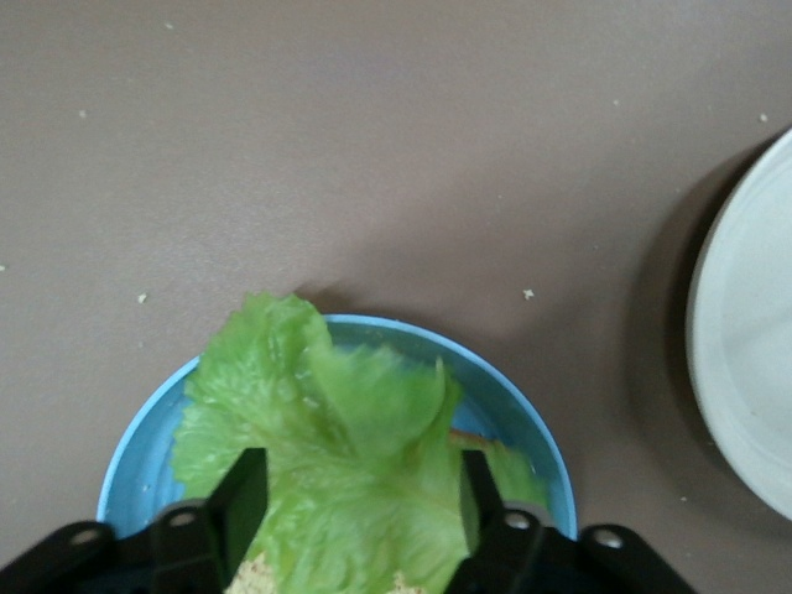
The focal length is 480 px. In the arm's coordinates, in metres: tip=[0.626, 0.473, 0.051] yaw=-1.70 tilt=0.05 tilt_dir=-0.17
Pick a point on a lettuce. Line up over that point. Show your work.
Lettuce: at (335, 446)
Spot straight below the gripper: (369, 461)
Gap right in the image ≈ -0.012 m
Gap up in the image ≈ 0.007 m
Image right, in the arm's axes = (cos(yaw), sin(yaw)) = (cos(-1.70), sin(-1.70)) = (-0.129, -0.992)
Image up, in the arm's axes = (-sin(yaw), cos(yaw)) = (0.992, -0.129)
Move = gap right × image right + gap up × image up = -0.012 × (-0.129, -0.992) + 0.007 × (0.992, -0.129) = (0.008, 0.011) m
New position = tip + move = (0.626, 0.473) + (0.008, 0.011) = (0.634, 0.484) m
Distance to move = √(0.008² + 0.011²) = 0.014 m
Already lined up (within 0.02 m)? 0.014 < 0.02, so yes
